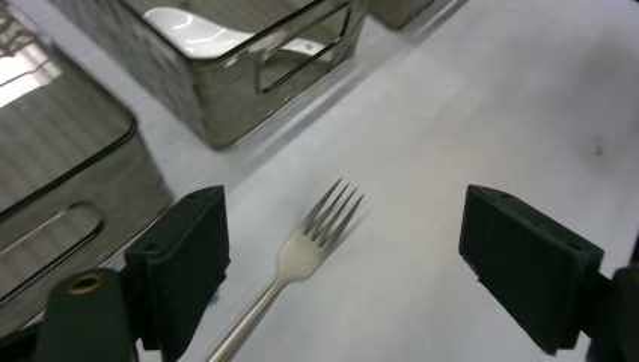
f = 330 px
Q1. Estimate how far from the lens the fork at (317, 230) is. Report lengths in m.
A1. 0.200 m, roughly.

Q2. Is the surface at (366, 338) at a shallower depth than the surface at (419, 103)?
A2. yes

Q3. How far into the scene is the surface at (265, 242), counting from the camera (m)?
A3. The depth is 0.192 m.

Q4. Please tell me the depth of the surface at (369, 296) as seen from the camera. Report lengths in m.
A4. Estimated at 0.187 m.

